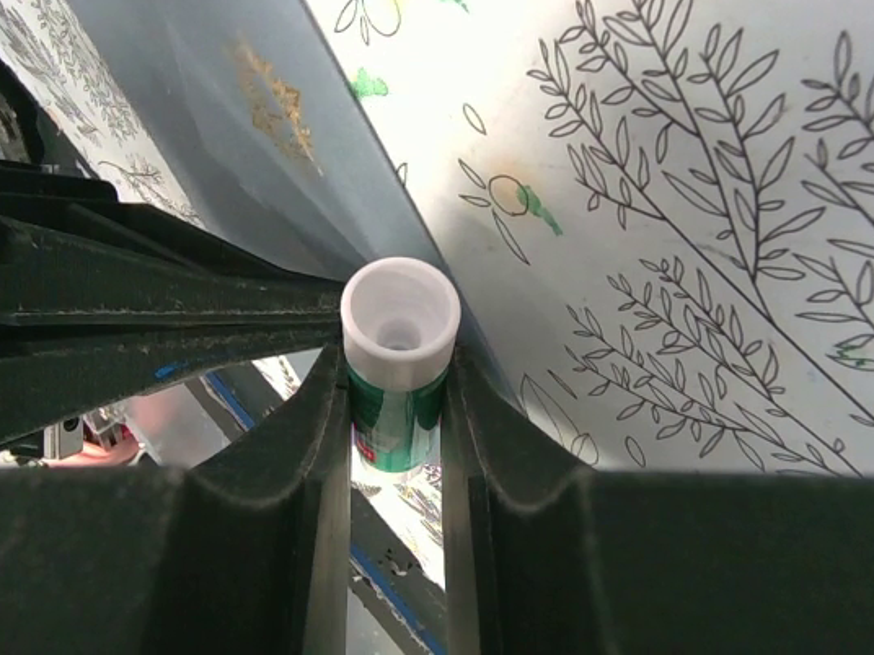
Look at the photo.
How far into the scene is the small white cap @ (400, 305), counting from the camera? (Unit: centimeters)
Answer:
11.3 cm or so.
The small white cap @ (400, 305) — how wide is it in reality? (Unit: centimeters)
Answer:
Somewhere near 1.9 cm.
